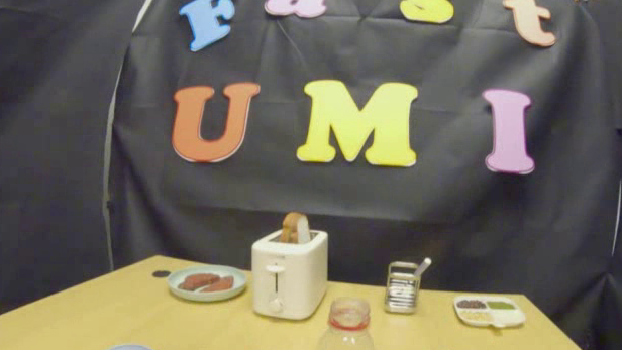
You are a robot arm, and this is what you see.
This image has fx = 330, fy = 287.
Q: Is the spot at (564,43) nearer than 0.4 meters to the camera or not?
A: nope
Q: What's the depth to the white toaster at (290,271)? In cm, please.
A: roughly 57.7 centimeters
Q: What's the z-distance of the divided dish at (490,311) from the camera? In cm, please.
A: roughly 55.3 centimeters
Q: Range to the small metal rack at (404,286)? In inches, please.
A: roughly 24.4 inches
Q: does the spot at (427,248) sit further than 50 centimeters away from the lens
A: yep
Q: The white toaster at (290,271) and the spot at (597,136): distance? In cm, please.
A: roughly 104.3 centimeters
